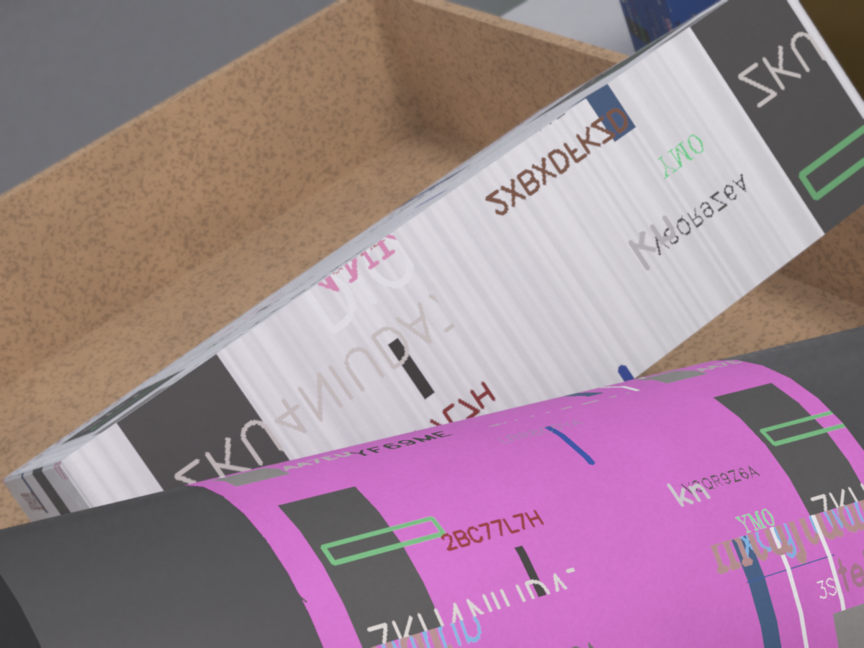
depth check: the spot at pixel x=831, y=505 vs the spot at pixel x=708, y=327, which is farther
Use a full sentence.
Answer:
Comparing the spot at pixel x=708, y=327 and the spot at pixel x=831, y=505, the more distant object is the spot at pixel x=708, y=327.
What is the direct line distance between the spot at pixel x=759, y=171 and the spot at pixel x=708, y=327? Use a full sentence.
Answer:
Between the spot at pixel x=759, y=171 and the spot at pixel x=708, y=327, the distance is 199 mm.
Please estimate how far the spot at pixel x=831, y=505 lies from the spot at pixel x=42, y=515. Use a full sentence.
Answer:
The actual distance between the spot at pixel x=831, y=505 and the spot at pixel x=42, y=515 is close to 251 mm.
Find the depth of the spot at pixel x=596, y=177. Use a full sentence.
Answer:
The spot at pixel x=596, y=177 is at a depth of 437 mm.
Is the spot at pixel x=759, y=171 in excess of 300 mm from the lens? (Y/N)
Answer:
Y
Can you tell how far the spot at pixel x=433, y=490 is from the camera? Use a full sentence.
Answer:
The camera sees the spot at pixel x=433, y=490 at a depth of 306 mm.
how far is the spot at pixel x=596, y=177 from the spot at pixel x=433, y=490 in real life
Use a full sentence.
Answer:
The distance from the spot at pixel x=433, y=490 to the spot at pixel x=596, y=177 is 150 mm.
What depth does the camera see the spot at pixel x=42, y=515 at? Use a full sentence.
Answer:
The range from the camera to the spot at pixel x=42, y=515 is 506 mm.
